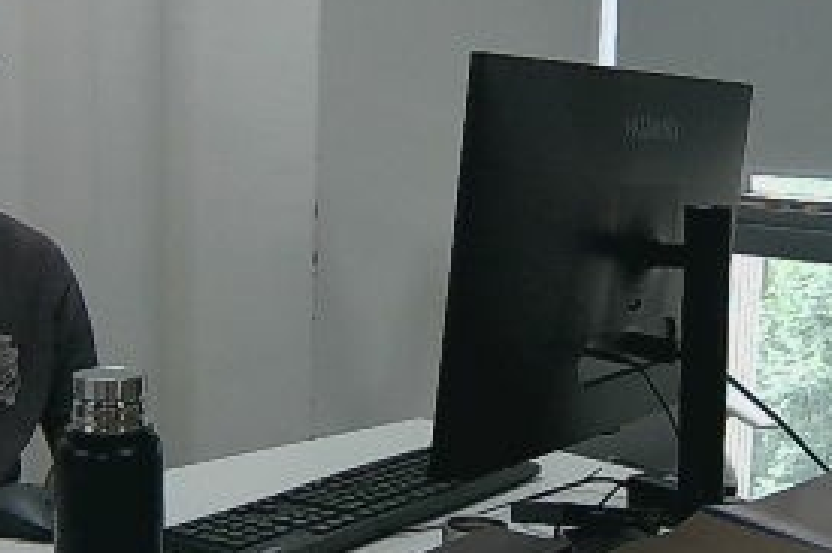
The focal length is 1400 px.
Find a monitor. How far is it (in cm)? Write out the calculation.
Position in the image: (588, 173)
Edge pixels: (577, 441), (607, 68)
Apparent size = √((607 - 577)² + (441 - 68)²) = 374 px
True size ≈ 31.1 cm
Distance from the camera = focal length × true size / apparent size = 1400 × 31.1 / 374 = 116.4 cm
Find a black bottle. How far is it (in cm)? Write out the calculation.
Position in the image: (104, 475)
Edge pixels: (55, 539), (161, 539)
Apparent size = 161 - 55 = 106 px
True size ≈ 6.7 cm
Distance from the camera = focal length × true size / apparent size = 1400 × 6.7 / 106 = 88.5 cm
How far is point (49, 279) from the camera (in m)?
1.772
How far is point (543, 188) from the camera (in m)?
1.075
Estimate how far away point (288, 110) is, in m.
2.462
